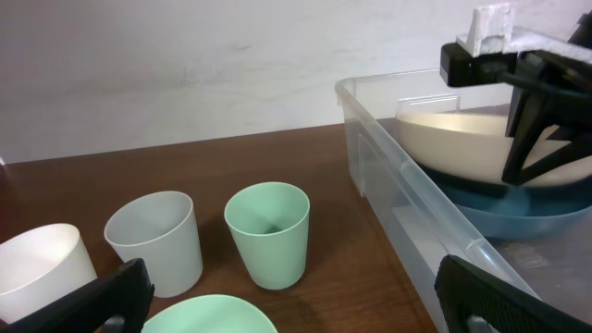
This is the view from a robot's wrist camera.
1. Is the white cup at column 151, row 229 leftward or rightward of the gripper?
left
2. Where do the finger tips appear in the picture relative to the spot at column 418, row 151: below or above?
below
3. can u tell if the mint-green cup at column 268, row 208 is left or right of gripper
left
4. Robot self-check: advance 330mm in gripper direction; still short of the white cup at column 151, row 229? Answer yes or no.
no
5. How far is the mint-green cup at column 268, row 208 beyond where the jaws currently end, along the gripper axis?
about 193mm
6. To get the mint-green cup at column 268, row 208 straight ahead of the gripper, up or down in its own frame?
down
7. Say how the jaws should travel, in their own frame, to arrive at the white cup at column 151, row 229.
left by 151mm, down by 123mm, forward by 179mm
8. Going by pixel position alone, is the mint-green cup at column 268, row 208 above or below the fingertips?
above
